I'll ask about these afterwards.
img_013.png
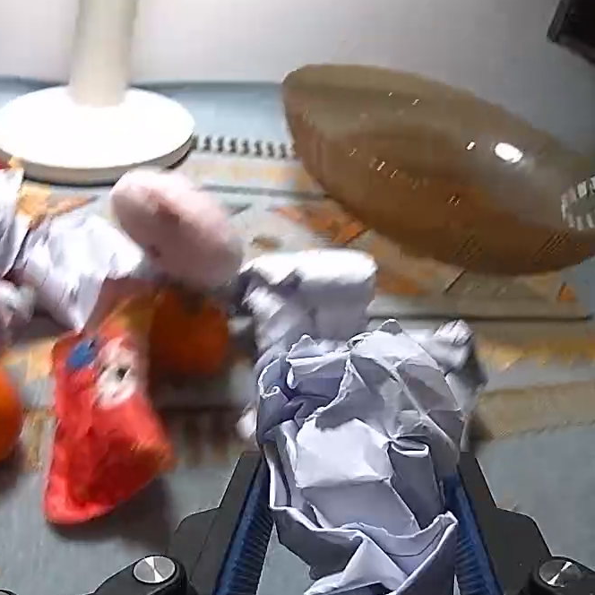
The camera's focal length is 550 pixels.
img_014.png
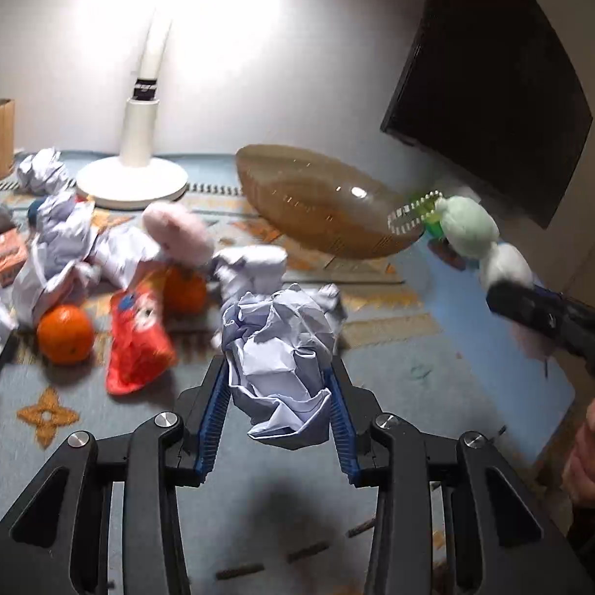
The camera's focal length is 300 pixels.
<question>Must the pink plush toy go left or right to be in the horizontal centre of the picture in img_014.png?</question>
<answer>Right</answer>
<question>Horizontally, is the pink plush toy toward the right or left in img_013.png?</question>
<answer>Left</answer>
